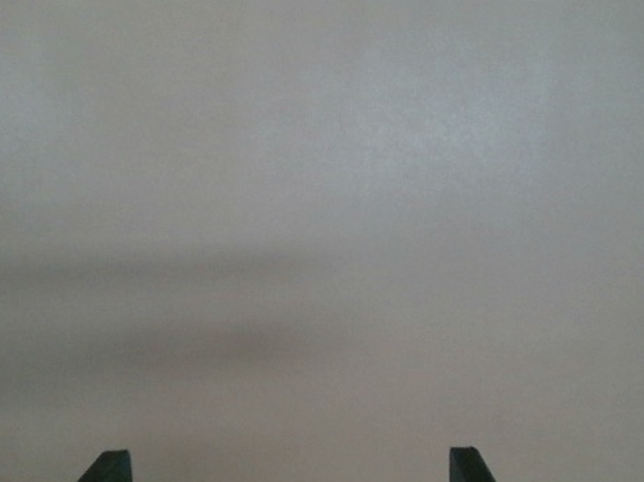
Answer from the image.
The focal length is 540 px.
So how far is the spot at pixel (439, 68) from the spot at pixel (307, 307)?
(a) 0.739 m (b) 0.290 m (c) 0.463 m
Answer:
b
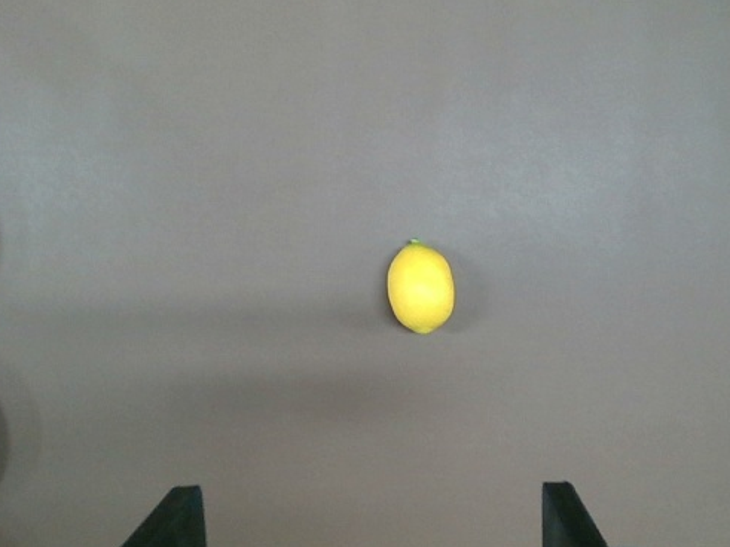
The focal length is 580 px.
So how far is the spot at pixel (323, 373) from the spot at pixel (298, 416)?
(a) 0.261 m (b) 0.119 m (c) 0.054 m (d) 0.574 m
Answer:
c
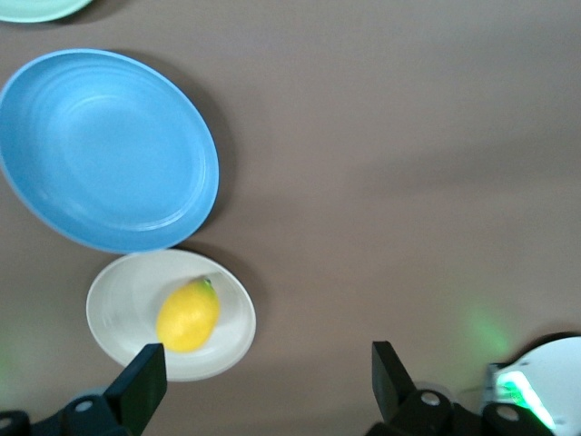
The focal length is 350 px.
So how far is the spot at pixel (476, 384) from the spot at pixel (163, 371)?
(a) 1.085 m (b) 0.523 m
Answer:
b
